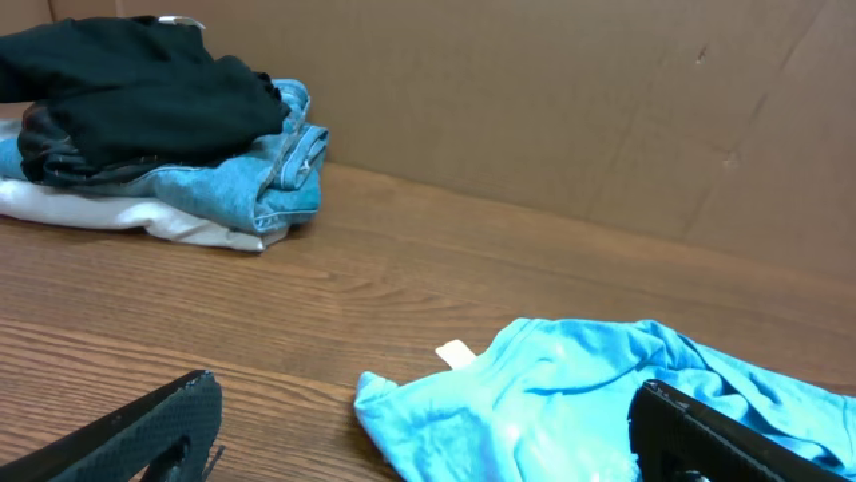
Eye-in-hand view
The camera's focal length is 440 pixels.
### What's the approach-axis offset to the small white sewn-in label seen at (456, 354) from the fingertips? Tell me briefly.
19.8 cm from the fingertips.

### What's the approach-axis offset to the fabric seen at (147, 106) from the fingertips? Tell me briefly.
28.7 cm from the fingertips.

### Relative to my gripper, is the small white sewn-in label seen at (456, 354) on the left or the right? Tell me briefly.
Right, judging by the image.

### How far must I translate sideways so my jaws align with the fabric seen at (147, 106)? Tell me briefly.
It comes to 22.6 cm left.

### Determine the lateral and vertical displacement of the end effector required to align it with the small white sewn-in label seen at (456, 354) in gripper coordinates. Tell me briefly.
The gripper should go 2.2 cm right and 15.8 cm down.

